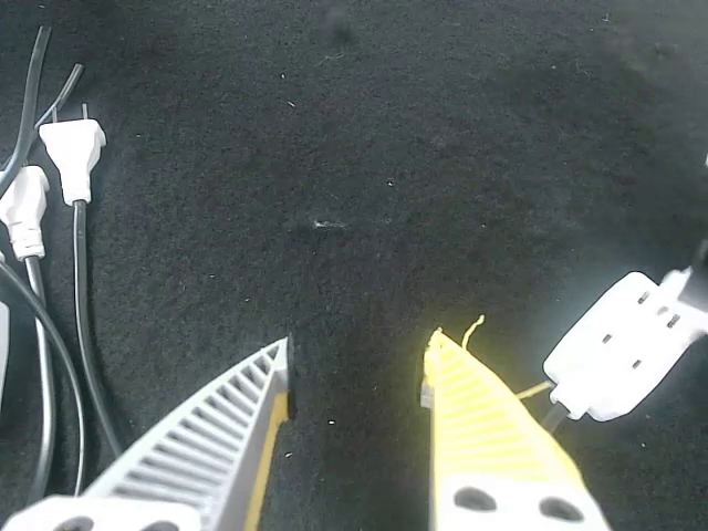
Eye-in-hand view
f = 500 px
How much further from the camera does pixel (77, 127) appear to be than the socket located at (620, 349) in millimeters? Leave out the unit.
49
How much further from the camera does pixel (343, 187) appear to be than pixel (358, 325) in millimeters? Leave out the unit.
34
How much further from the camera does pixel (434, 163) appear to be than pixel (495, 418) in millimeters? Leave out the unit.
139
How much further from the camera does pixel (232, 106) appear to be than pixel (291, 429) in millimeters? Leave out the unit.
77
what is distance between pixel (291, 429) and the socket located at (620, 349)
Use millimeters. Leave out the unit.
116
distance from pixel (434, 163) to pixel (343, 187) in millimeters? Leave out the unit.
46
